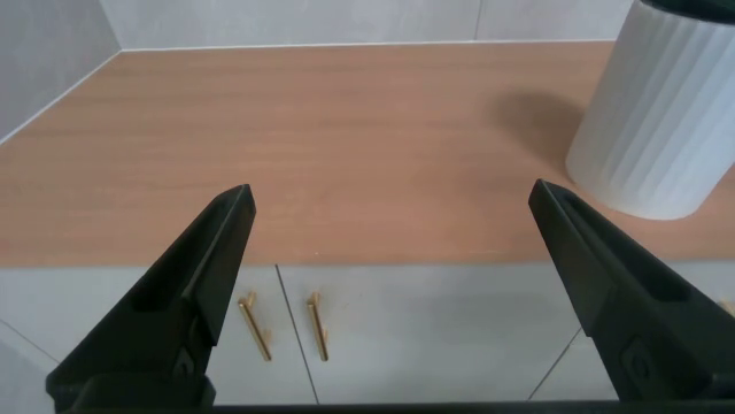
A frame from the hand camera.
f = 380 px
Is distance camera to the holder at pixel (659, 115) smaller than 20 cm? no
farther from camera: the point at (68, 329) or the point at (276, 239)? The point at (68, 329) is further away.
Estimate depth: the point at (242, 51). It's roughly 78.3 cm from the lens.
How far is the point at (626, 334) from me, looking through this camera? Roughly 8.2 cm from the viewpoint.
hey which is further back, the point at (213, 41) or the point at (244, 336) My answer is the point at (213, 41).
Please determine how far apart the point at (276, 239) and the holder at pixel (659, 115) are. Just about 38.2 cm.
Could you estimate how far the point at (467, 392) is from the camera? Looks like 70.7 cm.
